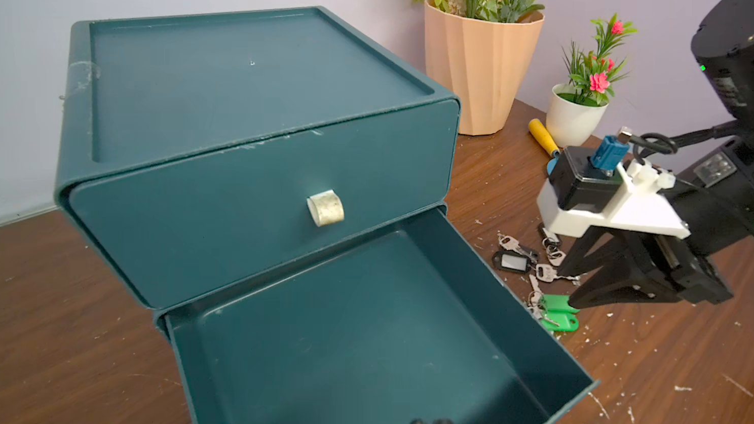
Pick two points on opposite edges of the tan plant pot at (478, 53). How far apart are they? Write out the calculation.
Physical size ≈ 17.1 cm
Opposite edges: (426, 66), (524, 74)
Size in pixels = √((524 − 426)² + (74 − 66)²) = 98 px
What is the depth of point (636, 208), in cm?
22.5
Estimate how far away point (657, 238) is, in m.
0.236
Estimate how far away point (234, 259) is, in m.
0.185
